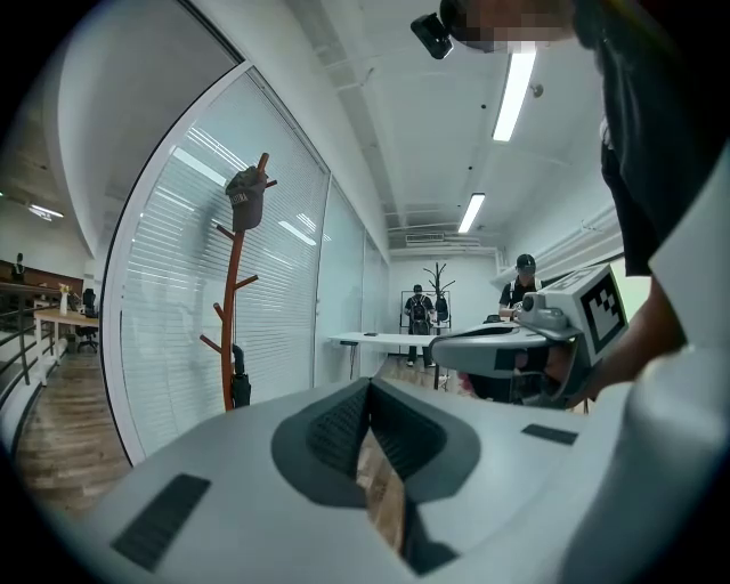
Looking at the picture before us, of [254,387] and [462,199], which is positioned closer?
[254,387]

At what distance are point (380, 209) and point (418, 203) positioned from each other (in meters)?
0.79

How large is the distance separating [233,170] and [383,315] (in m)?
3.13

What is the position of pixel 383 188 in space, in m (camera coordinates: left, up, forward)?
(-0.336, 1.928, 2.928)

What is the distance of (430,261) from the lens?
395.8cm

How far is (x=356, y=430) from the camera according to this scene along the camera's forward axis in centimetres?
8.6

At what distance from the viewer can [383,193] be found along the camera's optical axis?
3.05 metres

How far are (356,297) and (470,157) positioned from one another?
2683mm

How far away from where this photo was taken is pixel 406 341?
4.358 ft

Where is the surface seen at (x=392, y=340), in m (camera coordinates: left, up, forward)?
(-0.218, -0.393, 1.349)

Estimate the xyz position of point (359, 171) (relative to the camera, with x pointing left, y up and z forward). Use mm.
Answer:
(82, 1666, 2101)

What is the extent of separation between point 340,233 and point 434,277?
9.633 feet

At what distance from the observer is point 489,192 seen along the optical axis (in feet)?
8.15

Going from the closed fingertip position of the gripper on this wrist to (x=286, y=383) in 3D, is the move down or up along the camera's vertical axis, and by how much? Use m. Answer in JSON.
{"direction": "down", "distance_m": 0.472}

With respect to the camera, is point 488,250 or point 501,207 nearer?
point 501,207

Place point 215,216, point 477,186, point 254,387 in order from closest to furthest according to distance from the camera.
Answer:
point 215,216 < point 254,387 < point 477,186

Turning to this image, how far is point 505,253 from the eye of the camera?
3.52 meters

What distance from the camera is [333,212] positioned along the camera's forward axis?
145.2 centimetres

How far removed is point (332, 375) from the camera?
1362mm

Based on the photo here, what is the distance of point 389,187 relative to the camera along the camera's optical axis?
2883 mm

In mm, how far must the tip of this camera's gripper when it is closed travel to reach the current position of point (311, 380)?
1195

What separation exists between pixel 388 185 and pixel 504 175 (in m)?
2.02

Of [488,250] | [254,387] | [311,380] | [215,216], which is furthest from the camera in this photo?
[488,250]

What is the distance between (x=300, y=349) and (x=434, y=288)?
345.6 centimetres

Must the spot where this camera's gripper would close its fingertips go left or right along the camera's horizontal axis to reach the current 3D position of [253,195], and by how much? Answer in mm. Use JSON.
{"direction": "left", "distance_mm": 378}

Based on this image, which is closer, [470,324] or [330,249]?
[330,249]

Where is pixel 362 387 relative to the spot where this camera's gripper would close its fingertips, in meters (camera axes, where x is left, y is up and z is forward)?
(0.010, -0.003, -0.016)
